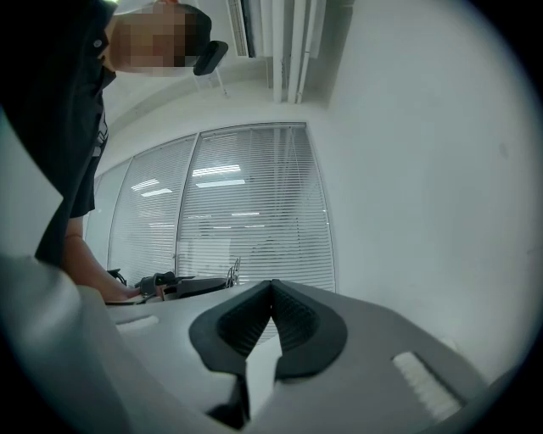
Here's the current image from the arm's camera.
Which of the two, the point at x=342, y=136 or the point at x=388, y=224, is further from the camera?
point at x=342, y=136
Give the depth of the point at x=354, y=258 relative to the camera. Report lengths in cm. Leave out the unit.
64.8
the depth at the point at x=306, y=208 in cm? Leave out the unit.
78.6
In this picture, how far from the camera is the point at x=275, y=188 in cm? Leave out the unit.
83.5
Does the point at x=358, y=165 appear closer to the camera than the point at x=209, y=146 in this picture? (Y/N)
Y
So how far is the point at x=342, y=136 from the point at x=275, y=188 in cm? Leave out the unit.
71.6
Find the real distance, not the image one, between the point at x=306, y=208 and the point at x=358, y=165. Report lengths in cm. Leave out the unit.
47.8
